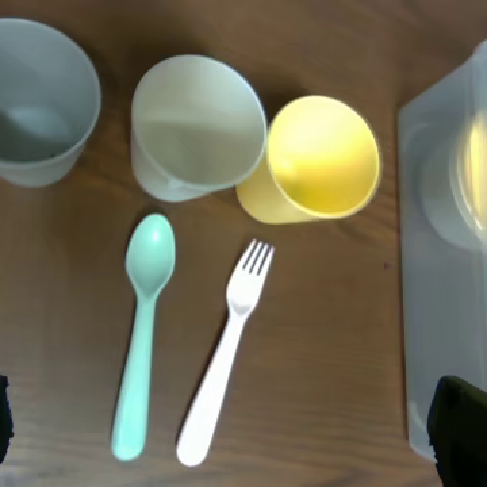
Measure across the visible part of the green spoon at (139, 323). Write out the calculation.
Actual size ~ 16.2 cm
Edges: (117, 458), (157, 214)
Apparent size = sqrt((157 - 117)**2 + (458 - 214)**2) = 247 px
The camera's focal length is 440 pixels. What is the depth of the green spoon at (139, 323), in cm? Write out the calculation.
Distance from the camera = focal length * actual size / apparent size = 440 * 16.2 / 247 = 28.9 cm
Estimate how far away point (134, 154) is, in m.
0.260
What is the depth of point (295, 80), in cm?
36.3
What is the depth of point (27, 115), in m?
0.290
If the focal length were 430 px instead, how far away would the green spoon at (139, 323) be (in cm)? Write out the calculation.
Distance from the camera = focal length * actual size / apparent size = 430 * 16.2 / 247 = 28.2 cm
